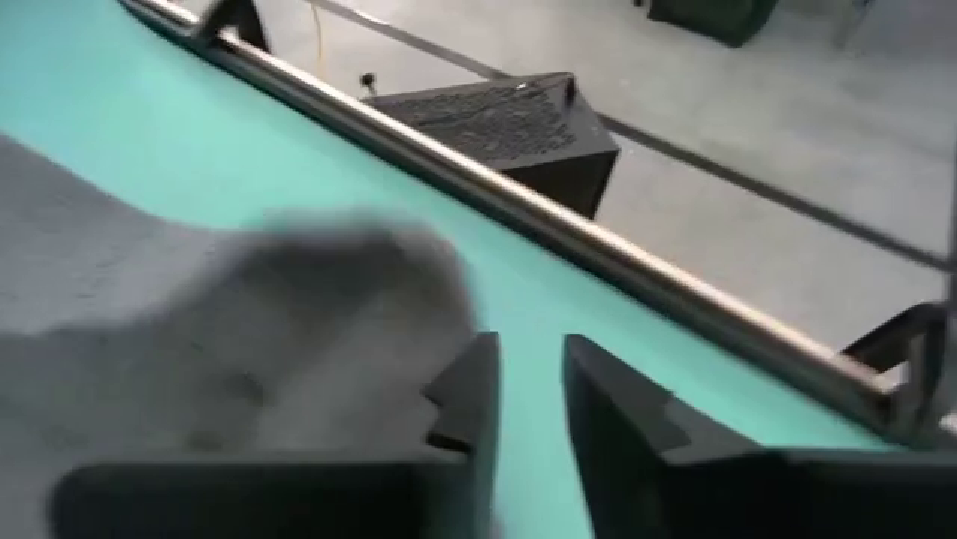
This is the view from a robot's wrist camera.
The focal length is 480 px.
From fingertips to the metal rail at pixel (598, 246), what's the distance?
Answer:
256mm.
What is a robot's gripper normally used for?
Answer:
Grasping and holding objects
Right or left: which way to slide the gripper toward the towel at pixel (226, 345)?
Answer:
Pretty sure it's left.
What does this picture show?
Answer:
A robot gripper is above a teal surface with a crumpled grey cloth on it, with a metal rail along the edge and a grey floor beyond.
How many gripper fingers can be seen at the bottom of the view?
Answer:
Two
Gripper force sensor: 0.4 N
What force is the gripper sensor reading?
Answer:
The gripper force sensor reads 0.4 N.
